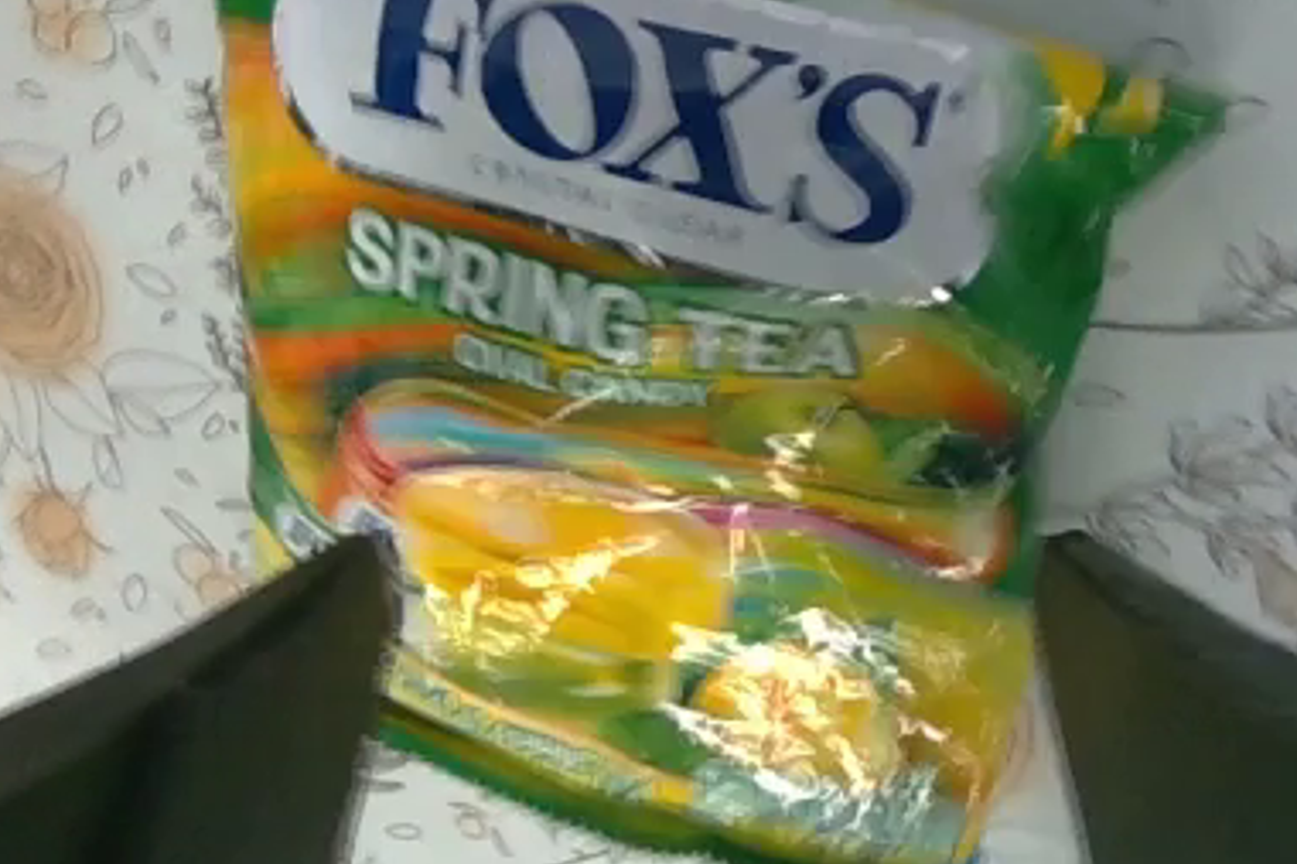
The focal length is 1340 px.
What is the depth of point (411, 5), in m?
0.170
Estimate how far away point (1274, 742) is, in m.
0.085
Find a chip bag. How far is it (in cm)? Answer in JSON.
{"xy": [674, 268], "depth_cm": 16.8}
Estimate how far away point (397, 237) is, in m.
0.180
